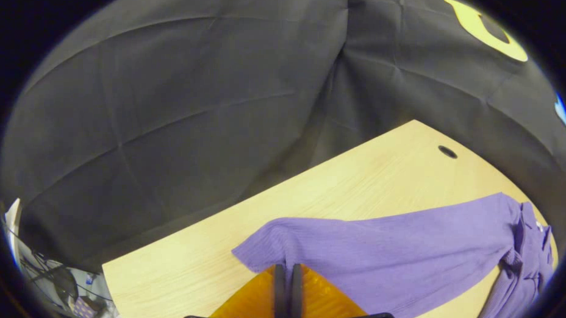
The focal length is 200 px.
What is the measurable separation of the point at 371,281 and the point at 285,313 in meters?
0.10

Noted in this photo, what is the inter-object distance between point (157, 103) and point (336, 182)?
0.57 meters

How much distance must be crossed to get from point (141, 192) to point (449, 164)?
0.93m

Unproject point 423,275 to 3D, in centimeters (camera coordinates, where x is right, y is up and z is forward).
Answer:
(13.6, -11.9, 11.7)

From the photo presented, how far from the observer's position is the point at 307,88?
2.664ft

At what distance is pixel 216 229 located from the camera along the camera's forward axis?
0.18 metres

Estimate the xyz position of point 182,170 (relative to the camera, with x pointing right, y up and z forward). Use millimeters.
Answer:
(-365, -35, 640)

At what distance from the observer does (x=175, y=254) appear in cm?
14.7

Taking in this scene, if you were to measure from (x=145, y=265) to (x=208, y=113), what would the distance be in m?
0.58

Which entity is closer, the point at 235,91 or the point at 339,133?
the point at 235,91

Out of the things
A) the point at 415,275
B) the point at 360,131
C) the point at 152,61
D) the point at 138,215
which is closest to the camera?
the point at 415,275

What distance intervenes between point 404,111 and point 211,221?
0.79m

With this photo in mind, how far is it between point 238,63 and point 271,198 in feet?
1.92

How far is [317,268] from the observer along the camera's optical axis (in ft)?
0.45

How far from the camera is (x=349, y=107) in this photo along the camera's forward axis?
2.976ft

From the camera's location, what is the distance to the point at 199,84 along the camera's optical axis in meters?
0.55

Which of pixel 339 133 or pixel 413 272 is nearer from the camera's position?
pixel 413 272

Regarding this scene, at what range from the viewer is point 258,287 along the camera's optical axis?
92 mm

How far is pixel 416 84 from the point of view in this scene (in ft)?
1.84

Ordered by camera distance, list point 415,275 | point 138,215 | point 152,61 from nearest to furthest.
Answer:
point 415,275 → point 152,61 → point 138,215

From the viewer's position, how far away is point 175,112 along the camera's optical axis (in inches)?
21.35

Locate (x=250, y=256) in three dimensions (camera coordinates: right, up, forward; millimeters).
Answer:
(-29, -95, 149)

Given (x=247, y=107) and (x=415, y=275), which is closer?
(x=415, y=275)
